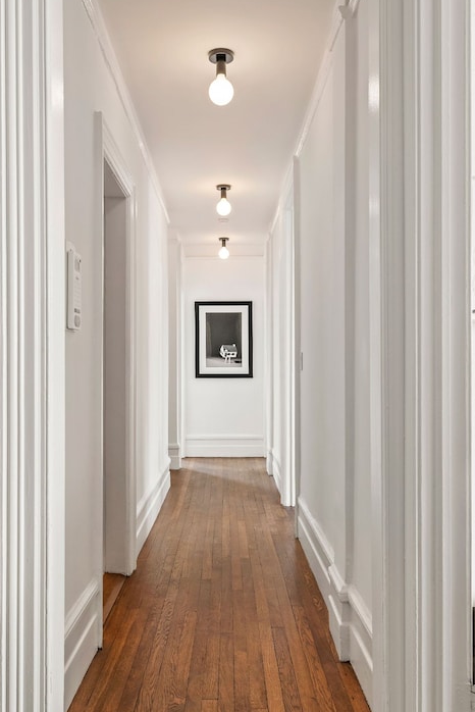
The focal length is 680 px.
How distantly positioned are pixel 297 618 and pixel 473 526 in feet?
4.32

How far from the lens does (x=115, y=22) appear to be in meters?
2.82

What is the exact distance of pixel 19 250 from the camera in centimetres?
163

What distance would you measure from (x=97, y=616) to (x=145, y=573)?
959mm

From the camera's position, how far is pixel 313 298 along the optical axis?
143 inches

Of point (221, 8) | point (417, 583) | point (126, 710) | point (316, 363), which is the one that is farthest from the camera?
point (316, 363)

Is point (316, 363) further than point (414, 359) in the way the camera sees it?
Yes

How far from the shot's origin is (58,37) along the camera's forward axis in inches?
68.3

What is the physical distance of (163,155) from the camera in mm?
4614

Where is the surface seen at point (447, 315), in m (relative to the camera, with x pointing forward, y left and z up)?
(1.58, -0.49, 0.09)

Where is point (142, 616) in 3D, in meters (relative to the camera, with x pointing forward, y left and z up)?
(2.88, 0.41, -1.12)

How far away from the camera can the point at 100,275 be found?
9.05 ft

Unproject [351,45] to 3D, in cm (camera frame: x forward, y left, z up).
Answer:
(258, -43, 118)

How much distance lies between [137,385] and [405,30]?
8.56 ft

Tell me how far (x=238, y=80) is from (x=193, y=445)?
5.19m

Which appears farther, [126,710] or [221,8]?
[221,8]

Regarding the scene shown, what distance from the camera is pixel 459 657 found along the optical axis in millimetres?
1571

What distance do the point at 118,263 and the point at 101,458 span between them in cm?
111

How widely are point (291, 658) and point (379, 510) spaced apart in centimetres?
105

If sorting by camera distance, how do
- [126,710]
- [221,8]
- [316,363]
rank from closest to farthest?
[126,710], [221,8], [316,363]

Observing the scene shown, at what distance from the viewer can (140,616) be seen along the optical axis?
2883 millimetres

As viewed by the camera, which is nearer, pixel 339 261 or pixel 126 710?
pixel 126 710

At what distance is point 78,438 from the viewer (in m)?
2.41
